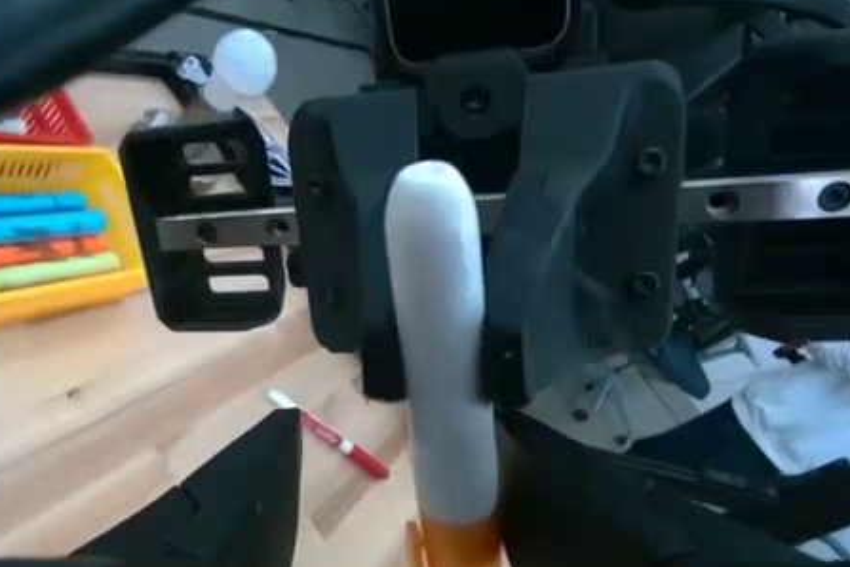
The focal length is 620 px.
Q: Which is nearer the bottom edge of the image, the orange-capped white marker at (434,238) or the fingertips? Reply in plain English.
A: The fingertips are closer to the bottom edge than the orange-capped white marker at (434,238).
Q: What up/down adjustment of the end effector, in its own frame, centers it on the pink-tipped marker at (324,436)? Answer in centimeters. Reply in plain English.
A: The TCP, moving up or down in the gripper frame to center on the pink-tipped marker at (324,436), needs to go 21.6 centimetres down.
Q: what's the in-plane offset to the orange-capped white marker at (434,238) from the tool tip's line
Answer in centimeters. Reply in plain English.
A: For a straight-on approach to the orange-capped white marker at (434,238), shift the end effector 0.0 centimetres to the right and 4.1 centimetres up.
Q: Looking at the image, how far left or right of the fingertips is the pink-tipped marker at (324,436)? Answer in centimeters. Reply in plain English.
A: The lateral shift required before the jaws line up with the pink-tipped marker at (324,436) is 2.8 centimetres to the left.
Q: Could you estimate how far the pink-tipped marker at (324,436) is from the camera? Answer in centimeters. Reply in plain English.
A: From the lens, the pink-tipped marker at (324,436) is about 54.1 centimetres away.
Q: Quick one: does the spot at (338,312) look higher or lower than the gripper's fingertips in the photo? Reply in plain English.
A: The spot at (338,312) is higher in the photo.
